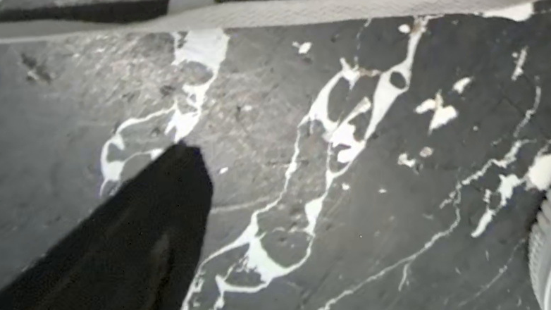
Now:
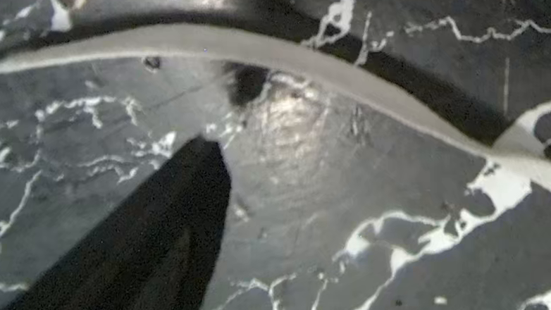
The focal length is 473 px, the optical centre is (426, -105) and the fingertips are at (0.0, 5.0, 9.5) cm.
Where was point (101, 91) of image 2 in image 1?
out of view
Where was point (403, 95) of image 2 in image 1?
[51, 22]
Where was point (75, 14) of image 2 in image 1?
out of view
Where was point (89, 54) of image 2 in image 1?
out of view
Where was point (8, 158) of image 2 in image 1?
out of view
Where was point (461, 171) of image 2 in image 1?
[156, 55]
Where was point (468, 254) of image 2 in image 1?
[216, 119]
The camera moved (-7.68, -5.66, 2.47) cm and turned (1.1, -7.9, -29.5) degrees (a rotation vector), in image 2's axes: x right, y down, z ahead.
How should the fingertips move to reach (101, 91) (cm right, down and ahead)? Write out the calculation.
Same point in image 1: out of view, so can't triangulate
Depth by eye ≈ 10.5 cm
Right of the camera ≈ -7.2 cm
Down from the camera ≈ 4.1 cm
Offset = (right, down, depth) − fingertips = (-7.2, 4.1, 10.5) − (0.0, 5.0, 9.5) = (-7.2, -0.9, 1.0) cm
Between the fingers? no
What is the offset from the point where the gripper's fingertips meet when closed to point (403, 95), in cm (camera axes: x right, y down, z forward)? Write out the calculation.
Same point in image 1: (51, 22)
Lens distortion: small
Corrected for the turn = (51, 22) rotated by (-1.1, 7.9, 29.5) degrees = (131, -148)
Disparity in x = 131 − 403 = -272 px
Pixels from centre = 131 − 426 = -295 px
Depth = (focal length × move right − pixels from centre × move ahead) ÷ disparity = (473 × (-7.68) − (-295) × 2.47) ÷ (-272) = (-3632.64 − (-728.65)) ÷ (-272) = -2903.99 ÷ (-272) = 10.7 cm
Right of the camera ≈ -0.5 cm
Down from the camera ≈ 4.2 cm
Offset = (right, down, depth) − fingertips = (-0.5, 4.2, 10.7) − (0.0, 5.0, 9.5) = (-0.5, -0.8, 1.2) cm
Between the fingers? maybe
